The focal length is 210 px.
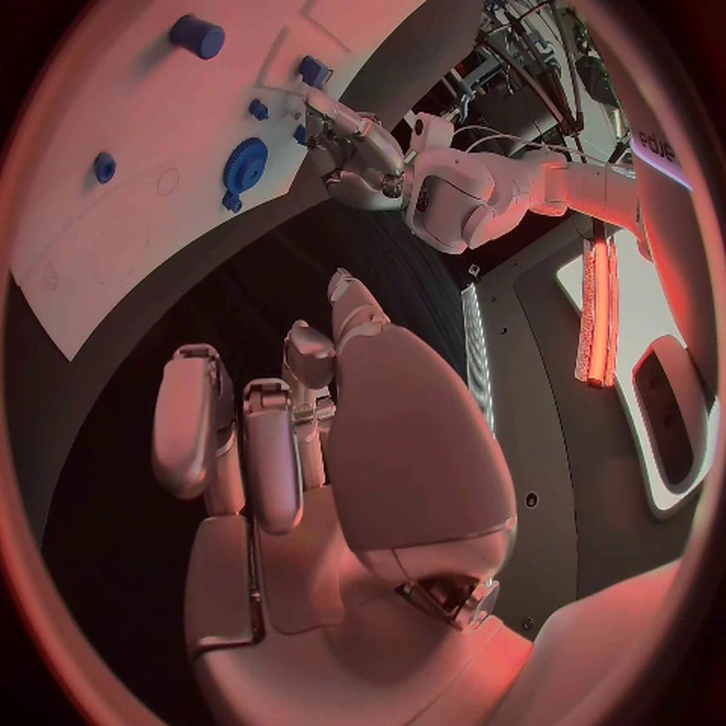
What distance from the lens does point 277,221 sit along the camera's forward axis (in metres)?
0.413

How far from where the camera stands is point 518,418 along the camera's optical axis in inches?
50.00

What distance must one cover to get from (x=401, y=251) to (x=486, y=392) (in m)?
1.247

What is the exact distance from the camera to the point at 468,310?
2.334m

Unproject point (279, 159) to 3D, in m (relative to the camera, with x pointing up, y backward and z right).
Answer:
(0.240, -0.230, -0.116)

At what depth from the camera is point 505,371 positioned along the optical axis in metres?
1.543

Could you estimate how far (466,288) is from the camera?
8.363 feet

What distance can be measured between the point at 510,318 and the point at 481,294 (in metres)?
0.610

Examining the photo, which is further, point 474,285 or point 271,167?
point 474,285

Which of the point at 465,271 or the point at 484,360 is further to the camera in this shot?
the point at 465,271

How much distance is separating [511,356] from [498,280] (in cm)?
105.5

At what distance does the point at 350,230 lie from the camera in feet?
3.922

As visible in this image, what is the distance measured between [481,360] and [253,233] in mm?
2065

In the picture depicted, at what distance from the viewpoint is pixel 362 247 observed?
1240 mm

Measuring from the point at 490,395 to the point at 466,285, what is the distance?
1.518 meters

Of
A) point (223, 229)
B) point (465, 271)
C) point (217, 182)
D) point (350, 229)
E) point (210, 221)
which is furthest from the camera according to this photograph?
point (465, 271)

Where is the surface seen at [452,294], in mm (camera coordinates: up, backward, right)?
(698, -2372, 1208)

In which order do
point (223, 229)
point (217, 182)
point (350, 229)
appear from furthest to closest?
point (350, 229) → point (223, 229) → point (217, 182)

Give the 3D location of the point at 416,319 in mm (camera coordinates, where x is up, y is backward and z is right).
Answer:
(258, -1482, 442)

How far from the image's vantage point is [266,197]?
0.283m

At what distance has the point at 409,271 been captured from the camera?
1.632m

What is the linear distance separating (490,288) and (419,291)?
1307 mm

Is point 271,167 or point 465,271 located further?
point 465,271
